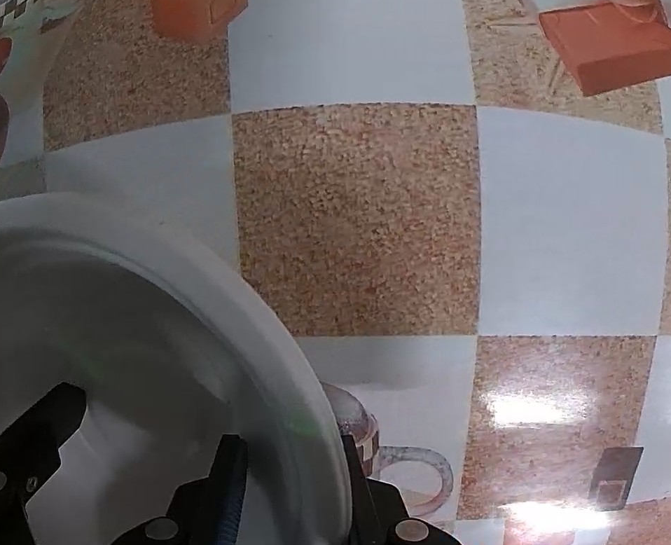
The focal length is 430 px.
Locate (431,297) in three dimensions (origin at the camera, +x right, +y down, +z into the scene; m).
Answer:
(0.029, 0.007, 0.127)

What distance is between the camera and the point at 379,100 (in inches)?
4.72

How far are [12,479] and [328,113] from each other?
5.19 inches

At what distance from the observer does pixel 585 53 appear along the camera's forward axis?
11.3 cm

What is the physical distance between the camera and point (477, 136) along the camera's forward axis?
0.120 m

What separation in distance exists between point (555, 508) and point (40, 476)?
0.179 metres

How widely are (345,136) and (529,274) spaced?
0.068 metres

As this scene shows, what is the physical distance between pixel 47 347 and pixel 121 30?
0.110 metres

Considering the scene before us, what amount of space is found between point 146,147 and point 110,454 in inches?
4.10

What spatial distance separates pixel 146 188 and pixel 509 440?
0.146m

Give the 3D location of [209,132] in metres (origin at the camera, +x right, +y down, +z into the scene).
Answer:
(-0.037, -0.044, 0.124)

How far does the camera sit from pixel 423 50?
11.7 cm

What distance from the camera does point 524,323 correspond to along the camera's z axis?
12.6cm

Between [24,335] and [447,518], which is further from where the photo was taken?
[447,518]

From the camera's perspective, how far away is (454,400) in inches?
5.16

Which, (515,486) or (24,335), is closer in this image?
(24,335)

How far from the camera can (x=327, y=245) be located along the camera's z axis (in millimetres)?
127

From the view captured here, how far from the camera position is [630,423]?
128 mm

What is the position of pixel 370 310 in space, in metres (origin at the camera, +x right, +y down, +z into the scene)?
(0.010, 0.011, 0.129)

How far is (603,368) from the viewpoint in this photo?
0.126 metres
